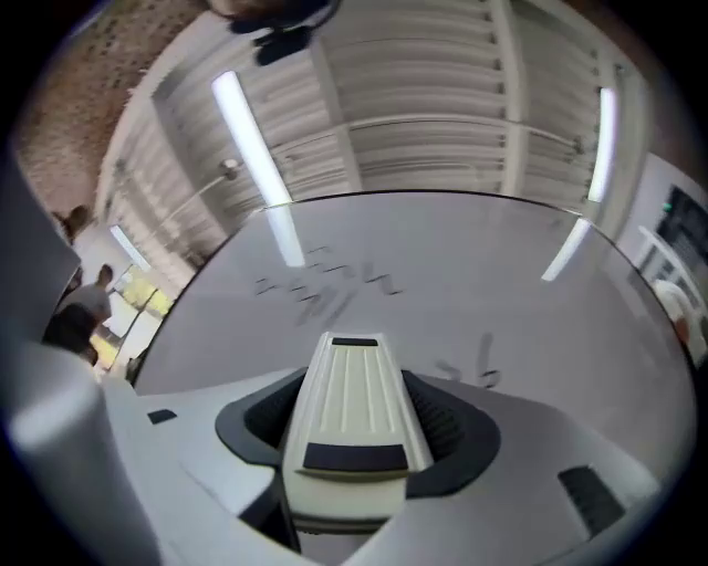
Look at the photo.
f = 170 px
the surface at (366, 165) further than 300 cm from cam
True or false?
False.
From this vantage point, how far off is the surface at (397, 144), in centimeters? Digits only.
114.8
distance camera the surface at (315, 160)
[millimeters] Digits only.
1235
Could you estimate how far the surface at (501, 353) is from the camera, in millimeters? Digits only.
119
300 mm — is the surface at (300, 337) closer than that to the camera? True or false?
True.
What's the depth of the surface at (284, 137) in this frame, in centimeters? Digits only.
101.1
